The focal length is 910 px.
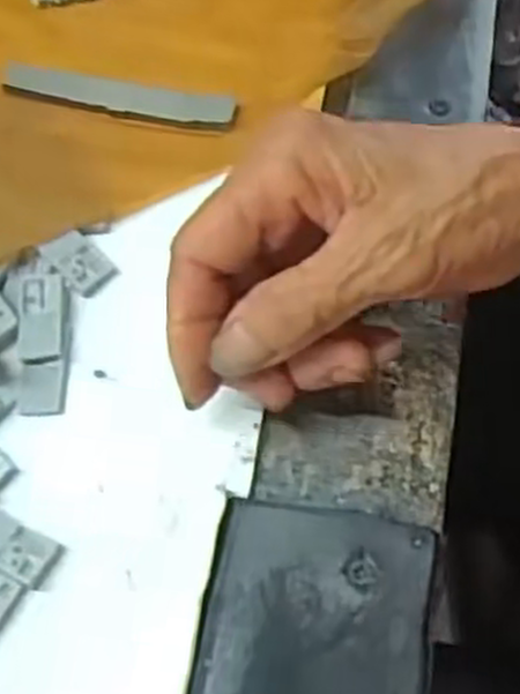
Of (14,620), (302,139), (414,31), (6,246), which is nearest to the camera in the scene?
(302,139)

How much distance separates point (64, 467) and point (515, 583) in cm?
19.0

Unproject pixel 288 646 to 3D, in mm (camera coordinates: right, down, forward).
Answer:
(8, 75, 243)

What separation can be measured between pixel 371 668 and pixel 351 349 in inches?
3.19

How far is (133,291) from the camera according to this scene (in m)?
0.30

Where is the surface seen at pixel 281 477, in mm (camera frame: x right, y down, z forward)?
(7, 38, 277)

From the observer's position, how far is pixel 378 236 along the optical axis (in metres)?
0.22

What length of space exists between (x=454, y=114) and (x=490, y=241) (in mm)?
115

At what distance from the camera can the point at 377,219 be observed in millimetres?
226

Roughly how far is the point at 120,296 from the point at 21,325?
0.03 metres

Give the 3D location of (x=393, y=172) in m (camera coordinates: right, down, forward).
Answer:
(0.035, -0.045, 0.230)

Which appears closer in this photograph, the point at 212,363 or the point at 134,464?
the point at 212,363

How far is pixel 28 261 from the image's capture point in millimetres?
306

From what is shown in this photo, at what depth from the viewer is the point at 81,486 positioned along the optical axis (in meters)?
0.28

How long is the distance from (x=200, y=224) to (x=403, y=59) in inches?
5.36

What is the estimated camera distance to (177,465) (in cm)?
27.9

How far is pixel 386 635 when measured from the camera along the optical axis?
242 mm

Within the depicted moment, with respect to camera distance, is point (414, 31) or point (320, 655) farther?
point (414, 31)

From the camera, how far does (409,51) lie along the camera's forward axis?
0.33 meters

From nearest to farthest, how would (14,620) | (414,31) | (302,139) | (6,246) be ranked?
(302,139), (14,620), (6,246), (414,31)

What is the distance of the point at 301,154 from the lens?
0.23 metres

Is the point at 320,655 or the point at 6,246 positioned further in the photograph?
the point at 6,246

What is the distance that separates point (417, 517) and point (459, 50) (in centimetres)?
17.9
